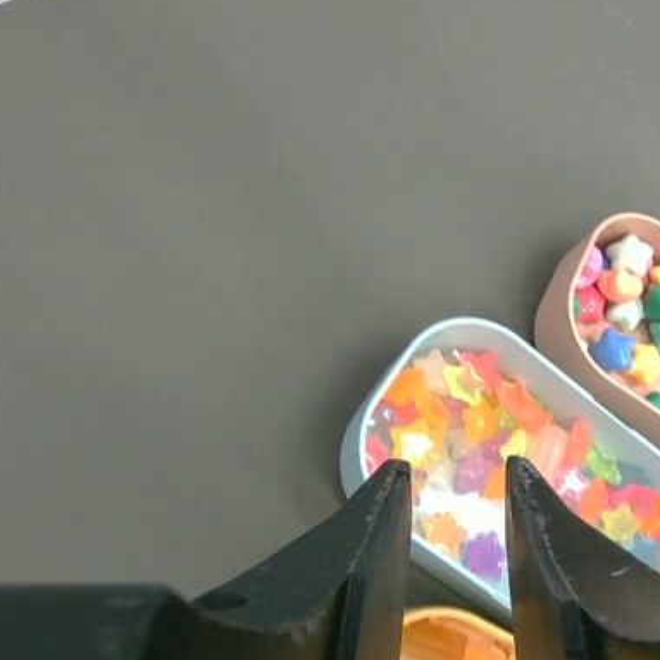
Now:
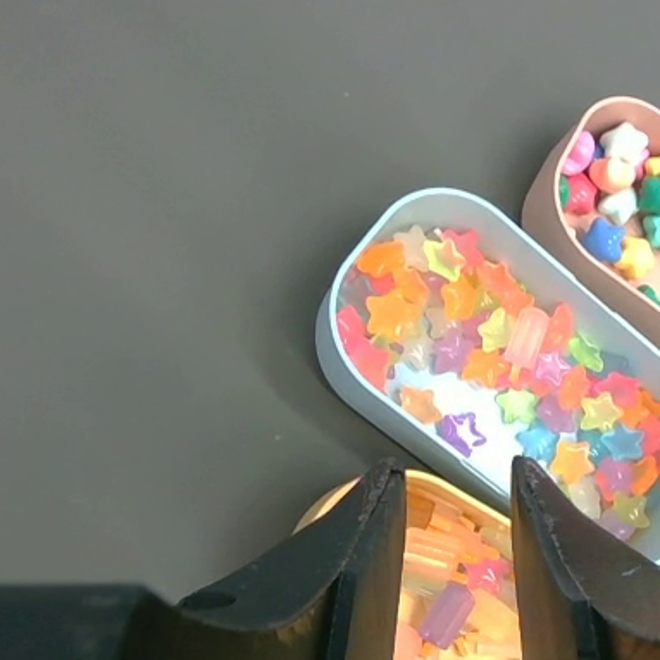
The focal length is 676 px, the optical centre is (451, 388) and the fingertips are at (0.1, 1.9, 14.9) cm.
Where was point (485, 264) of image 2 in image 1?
[503, 384]
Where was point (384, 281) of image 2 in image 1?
[408, 410]
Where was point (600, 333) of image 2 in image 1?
[616, 445]
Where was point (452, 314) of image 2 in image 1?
[473, 436]
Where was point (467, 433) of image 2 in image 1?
[491, 555]
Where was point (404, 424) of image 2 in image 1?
[430, 557]
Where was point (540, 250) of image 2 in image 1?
[555, 370]
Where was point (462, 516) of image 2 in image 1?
[494, 646]
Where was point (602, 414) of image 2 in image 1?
[621, 526]
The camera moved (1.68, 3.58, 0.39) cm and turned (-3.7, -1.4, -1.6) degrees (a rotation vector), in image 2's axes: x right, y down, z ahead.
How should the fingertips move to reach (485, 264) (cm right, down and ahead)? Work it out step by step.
Match in image 1: (503, 384)
Lens distortion: small
Corrected for the turn = (503, 384) rotated by (3.7, 1.4, 1.6) degrees = (521, 342)
Parallax in y = 342 - 264 = 78 px
Pixels from centre = 342 - 388 = -46 px
Depth = (focal length · move down - pixels from centre · move ahead) / parallax = (676 · 3.58 - (-46) · 0.39) / 78 = (2420.08 - (-17.94)) / 78 = 2438.02 / 78 = 31.3 cm
Right of the camera = (x - centre x) · depth / focal length = (485 - 451) · 31.3 / 676 = 1.6 cm
Down from the camera = (y - centre y) · depth / focal length = (264 - 388) · 31.3 / 676 = -5.7 cm
Offset = (right, down, depth) - fingertips = (1.6, -5.7, 31.3) - (0.1, 1.9, 14.9) = (1.5, -7.6, 16.4) cm
If I closed now, would that point be between the fingertips? no
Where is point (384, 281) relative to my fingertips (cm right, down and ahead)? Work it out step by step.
Match in image 1: (408, 410)
Lens distortion: small
Corrected for the turn = (408, 410) rotated by (3.7, 1.4, 1.6) degrees = (425, 365)
Parallax in y = 365 - 281 = 84 px
Pixels from centre = 365 - 388 = -23 px
Depth = (focal length · move down - pixels from centre · move ahead) / parallax = (676 · 3.58 - (-23) · 0.39) / 84 = (2420.08 - (-8.97)) / 84 = 2429.05 / 84 = 28.9 cm
Right of the camera = (x - centre x) · depth / focal length = (384 - 451) · 28.9 / 676 = -2.9 cm
Down from the camera = (y - centre y) · depth / focal length = (281 - 388) · 28.9 / 676 = -4.6 cm
Offset = (right, down, depth) - fingertips = (-2.9, -4.6, 28.9) - (0.1, 1.9, 14.9) = (-3.0, -6.5, 14.0) cm
If I closed now, would that point be between the fingertips? no
